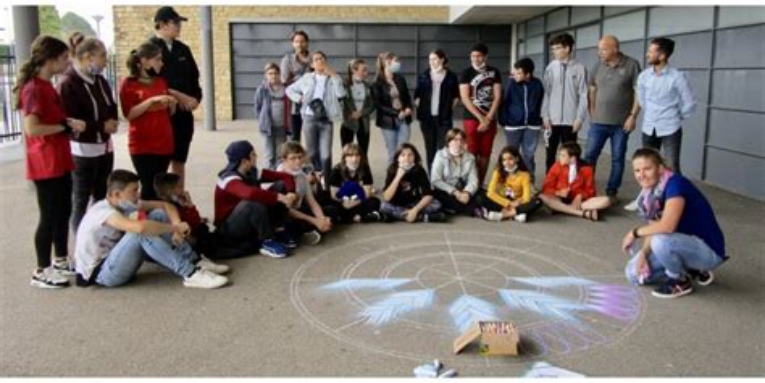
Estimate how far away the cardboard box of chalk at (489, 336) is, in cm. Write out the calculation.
Edges: (454, 340), (519, 342)
Real span ≈ 31.4 cm
Span in the image = √((519 - 454)² + (342 - 340)²) = 65 px
Focal length ≈ 650 px
Distance from the camera = focal length × real span / span in the image = 650 × 31.4 / 65 = 314.0 cm
